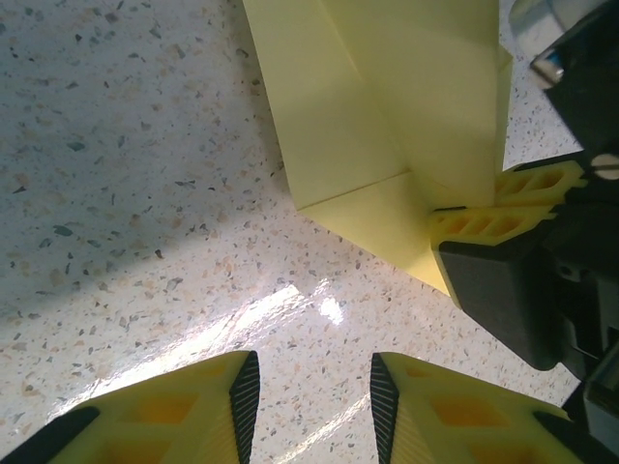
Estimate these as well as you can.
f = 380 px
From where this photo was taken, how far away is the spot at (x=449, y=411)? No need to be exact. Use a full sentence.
Seen from the camera, the spot at (x=449, y=411) lies at a depth of 0.07 m.

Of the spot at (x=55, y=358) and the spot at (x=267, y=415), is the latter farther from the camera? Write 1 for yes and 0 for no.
1

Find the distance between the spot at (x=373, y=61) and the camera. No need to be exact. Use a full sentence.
From where the picture was taken, the spot at (x=373, y=61) is about 0.14 m away.

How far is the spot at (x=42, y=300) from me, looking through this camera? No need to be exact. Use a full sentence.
The spot at (x=42, y=300) has a depth from the camera of 0.12 m.

